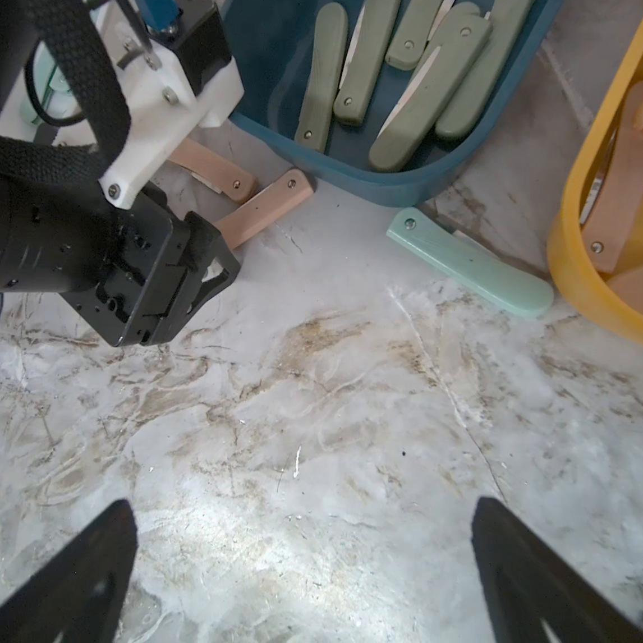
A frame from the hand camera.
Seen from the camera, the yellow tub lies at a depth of 0.152 m.
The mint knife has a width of 0.023 m.
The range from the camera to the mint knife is 0.216 m.
